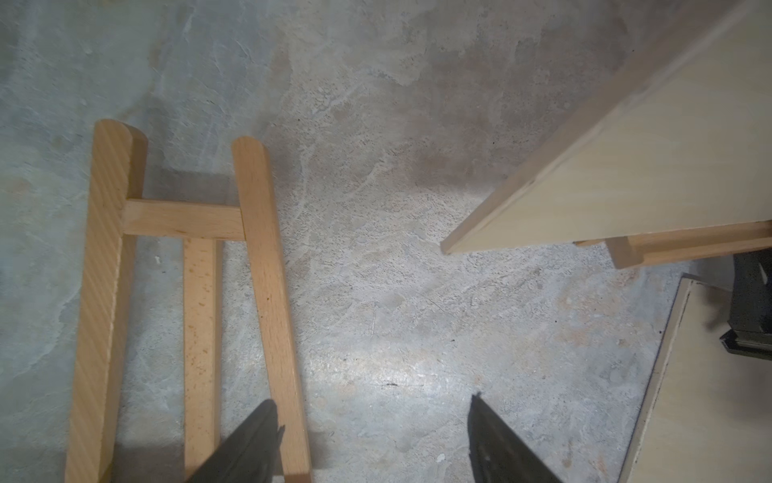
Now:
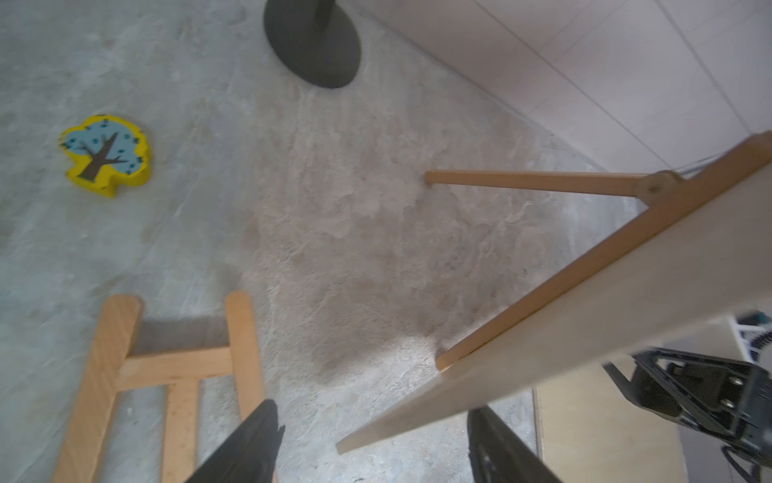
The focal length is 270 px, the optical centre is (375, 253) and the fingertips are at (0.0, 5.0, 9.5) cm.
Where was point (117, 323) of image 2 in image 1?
[111, 156]
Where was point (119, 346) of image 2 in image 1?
[118, 184]
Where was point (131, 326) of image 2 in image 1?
[127, 162]
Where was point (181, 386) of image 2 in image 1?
[196, 244]
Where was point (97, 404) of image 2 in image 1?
[106, 242]
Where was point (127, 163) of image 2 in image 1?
out of view
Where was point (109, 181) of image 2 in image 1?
out of view
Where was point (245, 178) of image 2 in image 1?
out of view
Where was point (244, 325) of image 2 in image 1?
[256, 183]
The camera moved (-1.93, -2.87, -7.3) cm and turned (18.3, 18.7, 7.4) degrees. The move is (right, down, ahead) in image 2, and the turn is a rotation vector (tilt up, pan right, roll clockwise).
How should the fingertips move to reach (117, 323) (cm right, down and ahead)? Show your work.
Same point in image 1: (111, 156)
Lens distortion: small
Without the rotation = (111, 156) rotated by (-18.3, -18.7, -7.4) degrees = (-136, 278)
Parallax in x = -136 - 117 = -253 px
Pixels from centre = -136 - 375 = -511 px
Depth = (focal length * move right - pixels from centre * move ahead) / parallax = (270 * (-1.93) - (-511) * (-7.3)) / (-253) = (-521.1 - 3730.3) / (-253) = -4251.4 / (-253) = 16.8 cm
Right of the camera ~ -16.1 cm
Down from the camera ~ 4.1 cm
Offset = (right, down, depth) - fingertips = (-16.1, 4.1, 16.8) - (0.0, 5.0, 9.5) = (-16.1, -0.9, 7.3) cm
Would the fingertips close on that exact spot? no
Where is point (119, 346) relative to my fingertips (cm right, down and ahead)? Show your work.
Same point in image 1: (118, 184)
Lens distortion: small
Without the rotation = (118, 184) rotated by (-18.3, -18.7, -7.4) degrees = (-135, 318)
Parallax in x = -135 - 119 = -254 px
Pixels from centre = -135 - 375 = -510 px
Depth = (focal length * move right - pixels from centre * move ahead) / parallax = (270 * (-1.93) - (-510) * (-7.3)) / (-254) = (-521.1 - 3723) / (-254) = -4244.1 / (-254) = 16.7 cm
Right of the camera ~ -15.8 cm
Down from the camera ~ 5.4 cm
Offset = (right, down, depth) - fingertips = (-15.8, 5.4, 16.7) - (0.0, 5.0, 9.5) = (-15.8, 0.4, 7.2) cm
Would the fingertips close on that exact spot? no
